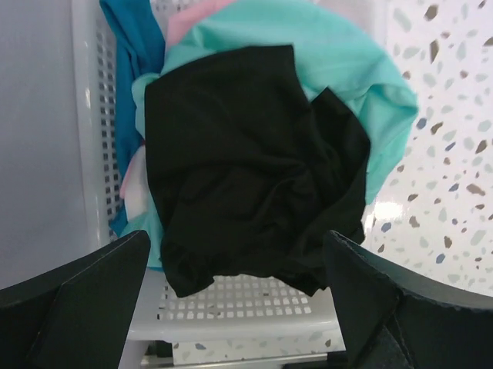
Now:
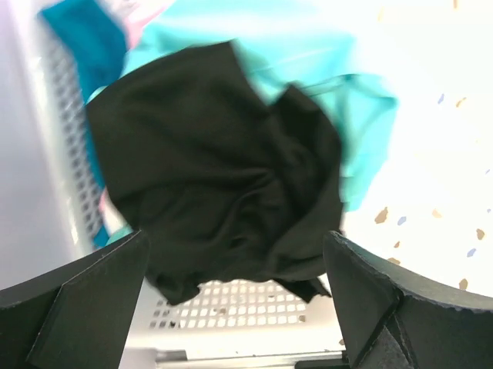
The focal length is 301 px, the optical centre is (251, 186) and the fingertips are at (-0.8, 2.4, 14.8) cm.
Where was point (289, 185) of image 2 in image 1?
[317, 177]
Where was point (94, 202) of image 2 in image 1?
[115, 187]
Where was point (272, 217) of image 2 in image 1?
[301, 205]
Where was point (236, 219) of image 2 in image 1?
[271, 204]
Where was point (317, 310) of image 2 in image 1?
[319, 303]
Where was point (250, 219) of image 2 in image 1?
[281, 206]
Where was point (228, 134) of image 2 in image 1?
[272, 125]
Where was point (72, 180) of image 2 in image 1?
[101, 161]
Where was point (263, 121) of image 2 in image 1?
[303, 116]
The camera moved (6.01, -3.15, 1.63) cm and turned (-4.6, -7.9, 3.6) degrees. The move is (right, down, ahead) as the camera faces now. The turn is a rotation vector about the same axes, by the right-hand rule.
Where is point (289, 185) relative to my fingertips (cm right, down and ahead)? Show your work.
In image 1: (317, 177)
Lens distortion: small
With the camera's turn undone = (317, 177) rotated by (4.6, 7.9, -3.6) degrees = (361, 146)
Disparity in x = 361 - 289 = 72 px
Pixels from centre = 361 - 251 = 110 px
Depth = (focal length × move right - pixels from centre × move ahead) / disparity = (301 × 6.01 - 110 × 1.63) / 72 = (1809.01 - 179.3) / 72 = 1629.71 / 72 = 22.6 cm
Right of the camera = (x - centre x) × depth / focal length = (289 - 251) × 22.6 / 301 = 2.9 cm
Down from the camera = (y - centre y) × depth / focal length = (185 - 186) × 22.6 / 301 = -0.1 cm
Offset = (right, down, depth) - fingertips = (2.9, -0.1, 22.6) - (-0.8, 2.4, 14.8) = (3.7, -2.5, 7.8) cm
Would the fingertips close on that exact spot? no
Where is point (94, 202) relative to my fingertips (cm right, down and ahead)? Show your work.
In image 1: (115, 187)
Lens distortion: small
With the camera's turn undone = (115, 187) rotated by (4.6, 7.9, -3.6) degrees = (162, 170)
Disparity in x = 162 - 94 = 68 px
Pixels from centre = 162 - 251 = -89 px
Depth = (focal length × move right - pixels from centre × move ahead) / disparity = (301 × 6.01 - (-89) × 1.63) / 68 = (1809.01 - (-145.07)) / 68 = 1954.08 / 68 = 28.7 cm
Right of the camera ≈ -15.1 cm
Down from the camera ≈ 1.5 cm
Offset = (right, down, depth) - fingertips = (-15.1, 1.5, 28.7) - (-0.8, 2.4, 14.8) = (-14.3, -0.9, 13.9) cm
Would the fingertips close on that exact spot? no
